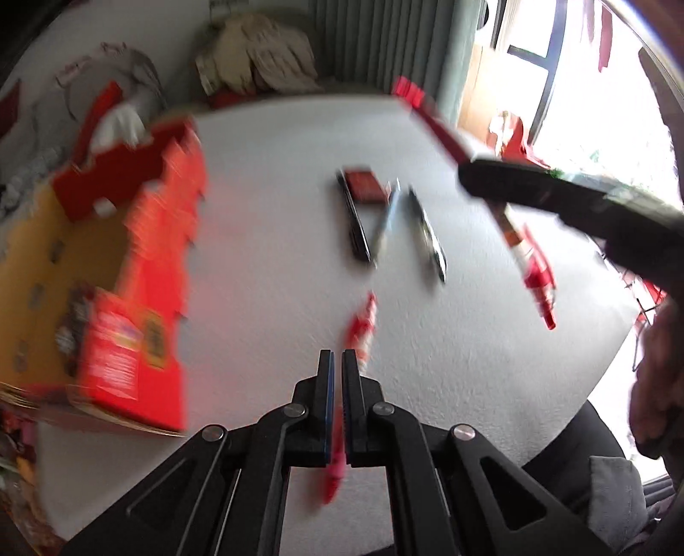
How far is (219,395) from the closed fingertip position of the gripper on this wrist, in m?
0.078

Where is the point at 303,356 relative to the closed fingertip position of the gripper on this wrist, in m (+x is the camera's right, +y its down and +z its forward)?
(-0.020, 0.006, 0.033)

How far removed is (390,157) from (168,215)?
310 mm

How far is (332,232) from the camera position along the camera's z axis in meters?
0.234

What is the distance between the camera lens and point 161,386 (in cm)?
10.7

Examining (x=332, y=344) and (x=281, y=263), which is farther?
(x=281, y=263)

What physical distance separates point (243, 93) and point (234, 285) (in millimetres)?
1169

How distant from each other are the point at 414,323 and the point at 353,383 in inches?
4.04

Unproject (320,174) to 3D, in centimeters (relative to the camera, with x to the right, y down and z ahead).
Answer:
(-1.8, -14.3, 29.5)

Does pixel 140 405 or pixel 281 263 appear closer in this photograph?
pixel 140 405

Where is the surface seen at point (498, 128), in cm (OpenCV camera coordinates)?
(132.3, -133.2, 150.9)

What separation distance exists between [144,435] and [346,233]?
9.04 inches

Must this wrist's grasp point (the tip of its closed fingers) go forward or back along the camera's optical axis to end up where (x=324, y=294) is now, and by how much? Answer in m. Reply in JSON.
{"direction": "forward", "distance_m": 0.063}

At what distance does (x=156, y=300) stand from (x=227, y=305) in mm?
65

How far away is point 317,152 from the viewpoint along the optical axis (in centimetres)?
33.4

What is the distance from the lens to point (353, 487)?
0.117 meters

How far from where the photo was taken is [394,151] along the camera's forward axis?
0.356 meters

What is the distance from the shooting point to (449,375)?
16.0cm

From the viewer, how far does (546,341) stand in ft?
0.580

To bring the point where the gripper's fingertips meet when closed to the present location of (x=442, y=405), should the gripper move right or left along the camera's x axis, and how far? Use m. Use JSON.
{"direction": "right", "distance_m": 0.069}

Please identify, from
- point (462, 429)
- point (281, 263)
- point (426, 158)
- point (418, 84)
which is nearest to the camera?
point (462, 429)

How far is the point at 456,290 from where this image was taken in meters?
0.203

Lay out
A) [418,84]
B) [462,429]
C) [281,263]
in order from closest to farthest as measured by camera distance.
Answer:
1. [462,429]
2. [281,263]
3. [418,84]

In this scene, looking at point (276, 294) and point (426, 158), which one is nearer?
point (276, 294)

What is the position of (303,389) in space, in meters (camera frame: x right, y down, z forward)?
(-0.012, 0.036, 0.093)

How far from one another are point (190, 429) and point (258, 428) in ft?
0.318

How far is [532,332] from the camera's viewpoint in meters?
0.182
